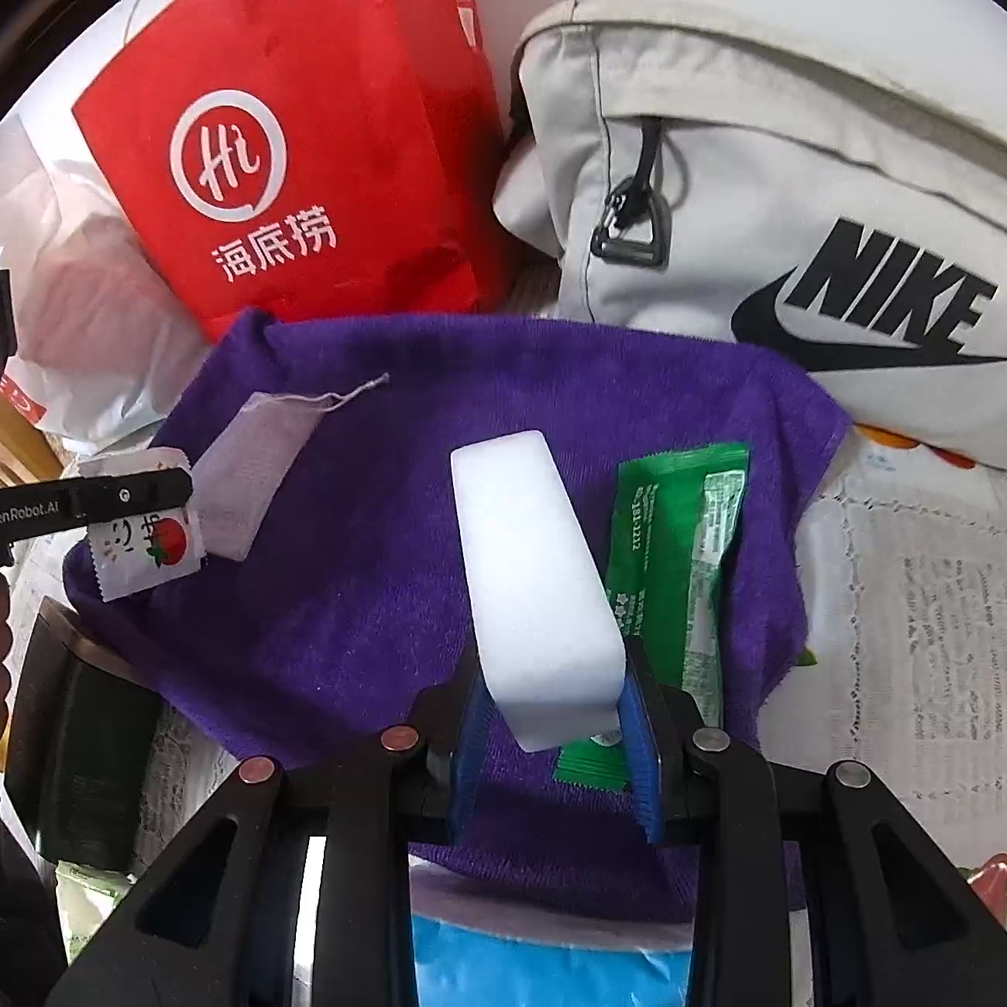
1. At what distance from the camera does the green packet appear in mm? No need to be exact. Just the number.
154
2. What depth does the camera see the beige Nike bag at in mm? No need to be exact. Just the number.
126
3. Judging by the image, how wide do you think the white sponge is in mm? No need to be exact. Just the number.
31
4. Looking at this photo, what's the depth of the white sponge in mm? No need to be exact. Just the number.
112
